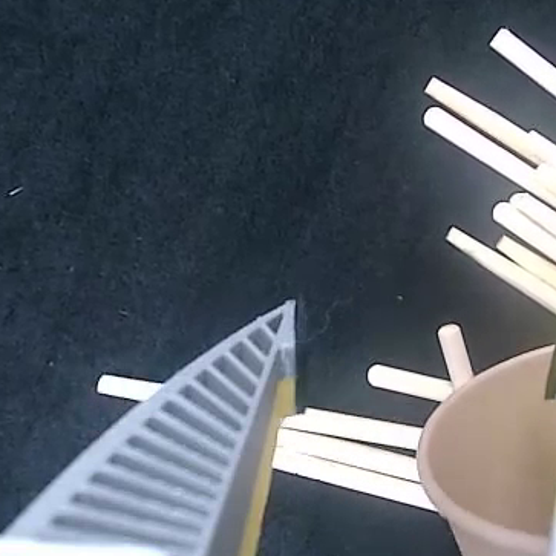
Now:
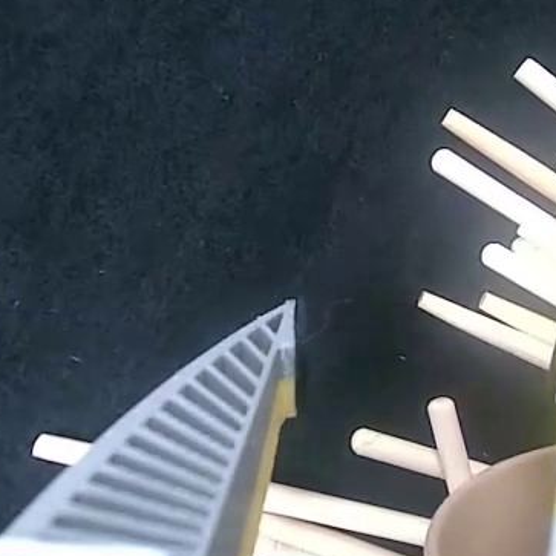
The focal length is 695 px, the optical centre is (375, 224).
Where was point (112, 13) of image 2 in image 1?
[128, 11]
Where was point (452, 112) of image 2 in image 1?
[434, 80]
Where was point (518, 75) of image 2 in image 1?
[493, 44]
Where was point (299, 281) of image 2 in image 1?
[307, 236]
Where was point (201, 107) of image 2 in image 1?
[212, 91]
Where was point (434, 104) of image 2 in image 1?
[416, 75]
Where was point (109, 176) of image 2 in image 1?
[138, 156]
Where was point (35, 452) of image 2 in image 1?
[99, 389]
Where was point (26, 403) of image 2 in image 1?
[87, 351]
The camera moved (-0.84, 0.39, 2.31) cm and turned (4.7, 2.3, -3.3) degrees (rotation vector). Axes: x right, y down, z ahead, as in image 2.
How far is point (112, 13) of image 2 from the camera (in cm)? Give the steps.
Match in image 1: (128, 11)
Lens distortion: small
With the camera's turn undone = (128, 11) rotated by (-4.7, -2.3, 3.3) degrees = (113, 55)
Disparity in y = 55 - 13 = 42 px
Pixels from centre = 55 - 224 = -169 px
Depth = (focal length * move down - pixels from centre * move ahead) / disparity = (695 * 0.39 - (-169) * 2.31) / 42 = (271.05 - (-390.39)) / 42 = 661.44 / 42 = 15.7 cm
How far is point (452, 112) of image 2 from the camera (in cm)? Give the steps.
Match in image 1: (434, 80)
Lens distortion: small
With the camera's turn undone = (434, 80) rotated by (-4.7, -2.3, 3.3) degrees = (412, 142)
Disparity in x = 412 - 452 = -40 px
Pixels from centre = 412 - 375 = 37 px
Depth = (focal length * move right - pixels from centre * move ahead) / disparity = (695 * (-0.84) - 37 * 2.31) / (-40) = (-583.8 - 85.47) / (-40) = -669.27 / (-40) = 16.7 cm
